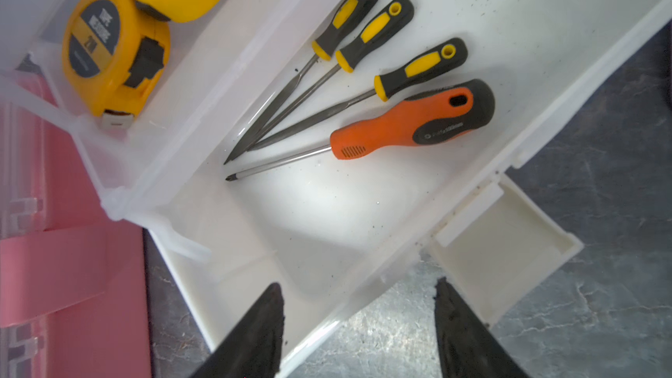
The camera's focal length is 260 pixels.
Operator: Estimate how far the pink toolbox near <69, 267> sits to the left or right of the gripper tips.
1: 20cm to the right
2: 20cm to the left
Robot: 2
Operator: Looking down the gripper's axis, how far ahead of the tips is the pink toolbox near <69, 267>?
1: 6cm
2: 14cm
Robot: 1
